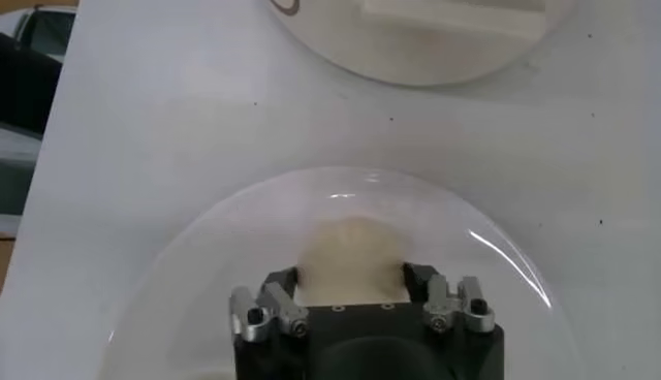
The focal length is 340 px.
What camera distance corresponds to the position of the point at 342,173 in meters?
0.247

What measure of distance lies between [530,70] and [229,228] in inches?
11.37

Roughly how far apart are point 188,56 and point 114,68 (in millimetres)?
59

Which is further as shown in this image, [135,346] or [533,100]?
[533,100]

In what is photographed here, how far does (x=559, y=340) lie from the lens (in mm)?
248

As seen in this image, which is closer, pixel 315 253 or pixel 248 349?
pixel 248 349

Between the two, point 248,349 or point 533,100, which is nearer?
point 248,349

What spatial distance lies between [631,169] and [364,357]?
0.995ft

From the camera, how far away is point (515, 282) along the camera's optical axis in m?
0.248

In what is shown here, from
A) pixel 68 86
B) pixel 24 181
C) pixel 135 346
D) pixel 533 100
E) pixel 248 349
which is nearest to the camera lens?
pixel 248 349

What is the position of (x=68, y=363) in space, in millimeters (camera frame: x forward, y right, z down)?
(229, -180, 114)

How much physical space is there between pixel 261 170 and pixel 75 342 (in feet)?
0.572

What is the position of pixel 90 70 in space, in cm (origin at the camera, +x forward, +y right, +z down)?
(26.8, -19.4, -10.0)

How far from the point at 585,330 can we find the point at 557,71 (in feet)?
0.720

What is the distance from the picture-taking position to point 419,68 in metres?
0.267

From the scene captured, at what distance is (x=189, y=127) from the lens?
0.268 metres

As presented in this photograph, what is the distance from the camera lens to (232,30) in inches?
11.29

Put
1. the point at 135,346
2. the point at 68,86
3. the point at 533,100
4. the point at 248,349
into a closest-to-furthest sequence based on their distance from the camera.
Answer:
the point at 248,349
the point at 135,346
the point at 68,86
the point at 533,100

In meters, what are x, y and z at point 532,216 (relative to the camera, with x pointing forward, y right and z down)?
(0.275, 0.162, 0.016)

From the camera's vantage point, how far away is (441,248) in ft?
0.823

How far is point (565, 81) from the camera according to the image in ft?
0.986

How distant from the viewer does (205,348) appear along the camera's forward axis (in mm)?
232

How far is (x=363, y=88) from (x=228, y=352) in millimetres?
227
